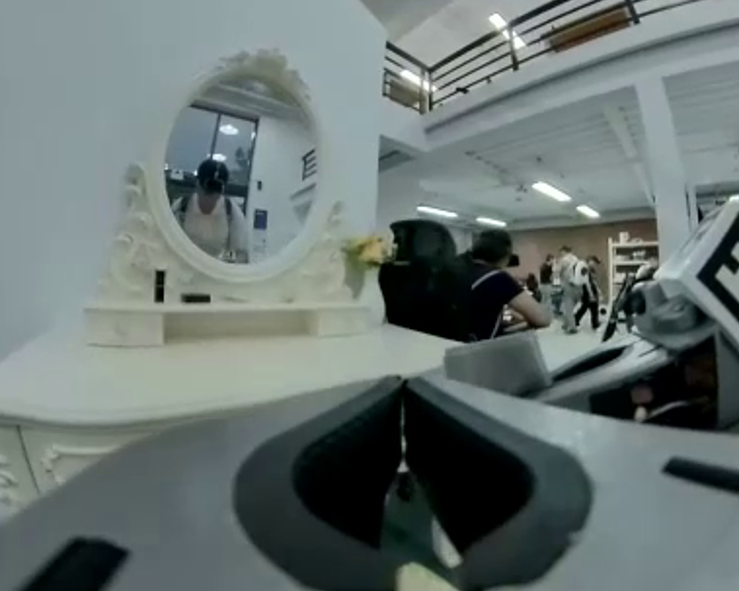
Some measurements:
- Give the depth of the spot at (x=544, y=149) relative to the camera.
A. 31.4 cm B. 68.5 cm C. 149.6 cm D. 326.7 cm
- D. 326.7 cm
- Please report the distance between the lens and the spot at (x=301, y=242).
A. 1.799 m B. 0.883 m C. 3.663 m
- B. 0.883 m
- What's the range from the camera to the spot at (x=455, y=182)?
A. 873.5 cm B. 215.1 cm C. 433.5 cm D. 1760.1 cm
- C. 433.5 cm
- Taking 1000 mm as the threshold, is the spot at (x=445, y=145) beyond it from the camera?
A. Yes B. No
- A. Yes
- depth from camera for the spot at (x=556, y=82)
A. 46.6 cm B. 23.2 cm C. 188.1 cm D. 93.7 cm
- C. 188.1 cm
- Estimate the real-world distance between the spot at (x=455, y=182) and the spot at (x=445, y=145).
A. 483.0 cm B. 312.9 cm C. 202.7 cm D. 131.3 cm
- D. 131.3 cm
